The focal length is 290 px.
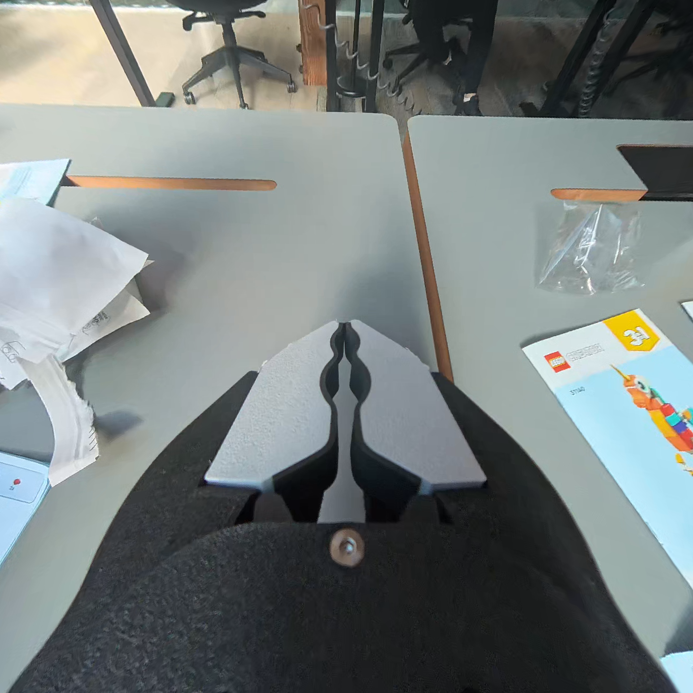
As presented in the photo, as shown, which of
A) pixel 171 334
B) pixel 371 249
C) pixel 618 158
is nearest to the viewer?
pixel 171 334

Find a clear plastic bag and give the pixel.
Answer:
(588, 251)

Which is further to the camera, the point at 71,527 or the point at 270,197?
the point at 270,197

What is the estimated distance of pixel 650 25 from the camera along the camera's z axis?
2141 millimetres

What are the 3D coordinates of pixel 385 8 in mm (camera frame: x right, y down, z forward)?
(357, -3109, 2675)

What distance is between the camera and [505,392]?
0.726 feet

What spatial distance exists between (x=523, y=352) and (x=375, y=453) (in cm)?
21.9

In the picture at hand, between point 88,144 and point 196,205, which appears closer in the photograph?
point 196,205

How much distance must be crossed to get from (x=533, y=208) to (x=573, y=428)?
0.798ft

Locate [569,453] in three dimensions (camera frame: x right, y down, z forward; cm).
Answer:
(15.4, 7.4, 20.1)

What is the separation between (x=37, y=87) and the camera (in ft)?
6.17

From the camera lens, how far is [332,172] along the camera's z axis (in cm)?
34.5

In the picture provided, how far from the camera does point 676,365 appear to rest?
232 millimetres

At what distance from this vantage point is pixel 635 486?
0.618ft

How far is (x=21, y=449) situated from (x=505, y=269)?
0.40 meters

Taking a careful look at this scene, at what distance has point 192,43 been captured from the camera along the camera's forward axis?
224.3 cm

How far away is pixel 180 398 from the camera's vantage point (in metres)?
0.21

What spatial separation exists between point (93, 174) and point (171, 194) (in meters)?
0.10
